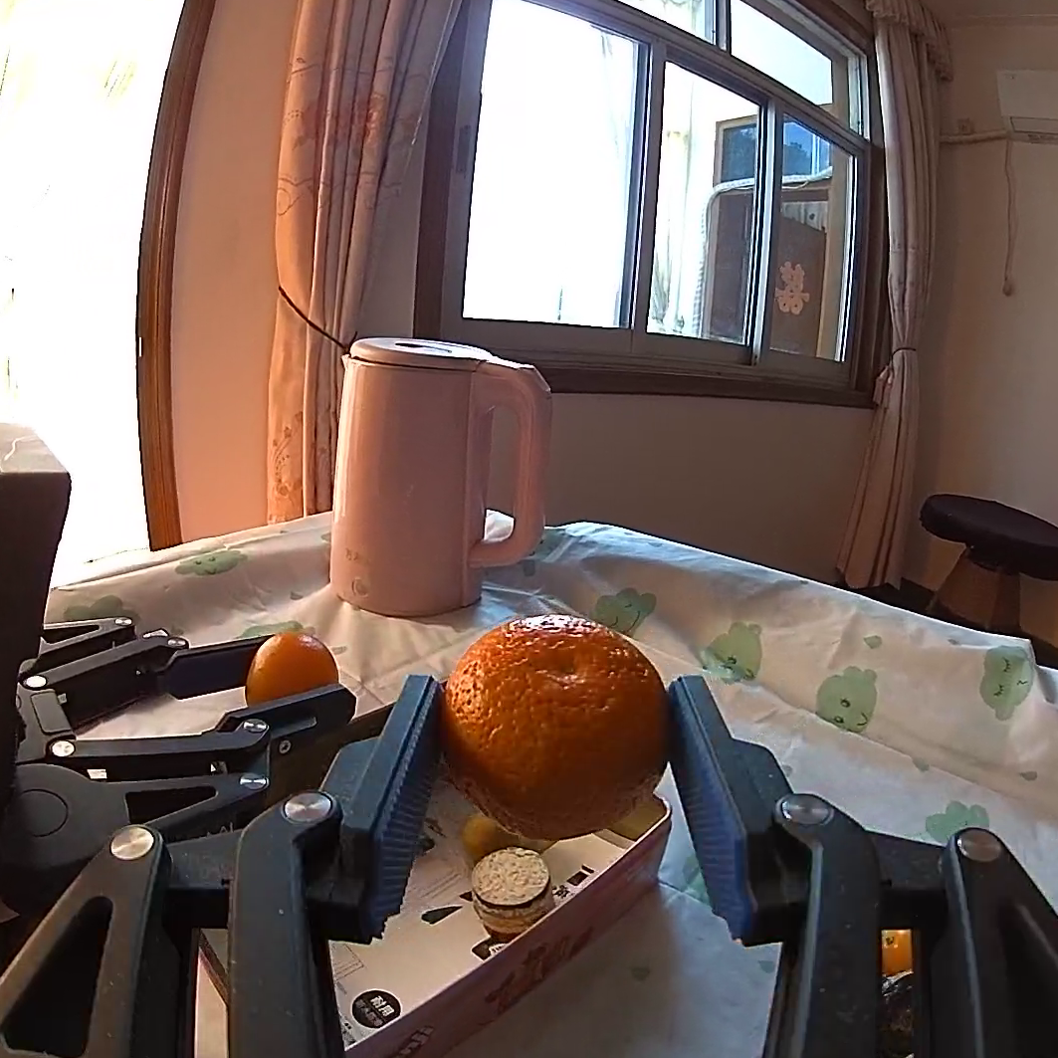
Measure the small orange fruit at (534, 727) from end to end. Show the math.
True span ≈ 4.1 cm
Edges: (441, 727), (667, 727)
Span in pixels = 667 - 441 = 226 px
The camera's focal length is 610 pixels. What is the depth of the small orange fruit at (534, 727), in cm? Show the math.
Distance from the camera = focal length * true span / span in pixels = 610 * 4.1 / 226 = 11.1 cm
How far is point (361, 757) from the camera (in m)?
0.091
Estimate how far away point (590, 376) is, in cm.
141.4
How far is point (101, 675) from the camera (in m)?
0.163
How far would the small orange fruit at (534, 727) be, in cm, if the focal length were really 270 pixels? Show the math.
Distance from the camera = focal length * true span / span in pixels = 270 * 4.1 / 226 = 4.9 cm
